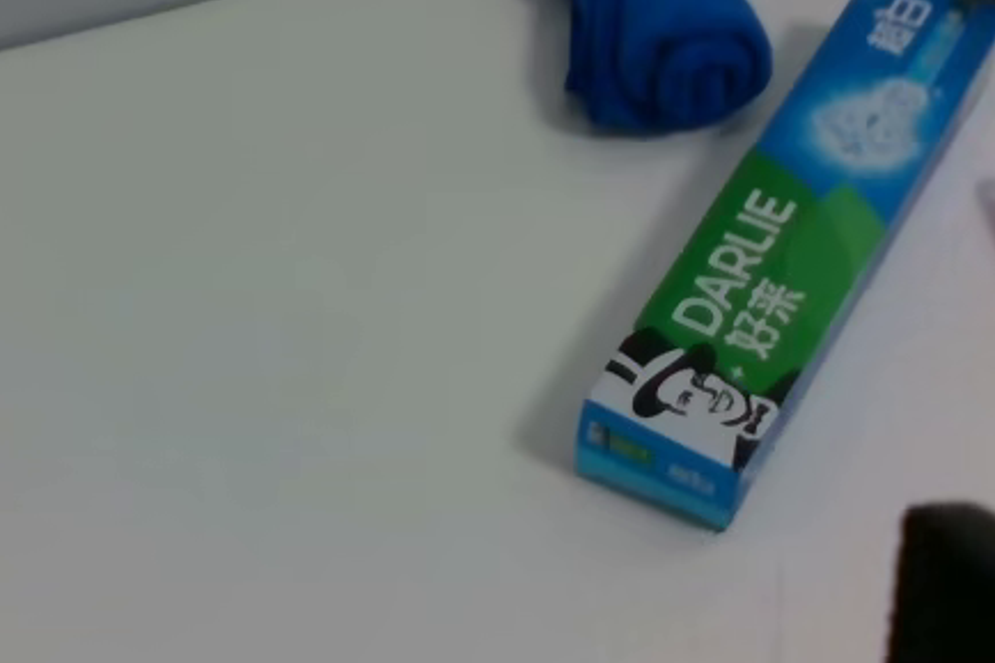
The remaining forward travel before the fingers are even with the box at pixel <787, 285> is 33.4 cm.
Laterally, the box at pixel <787, 285> lies away from the gripper tips by 16.8 cm right.
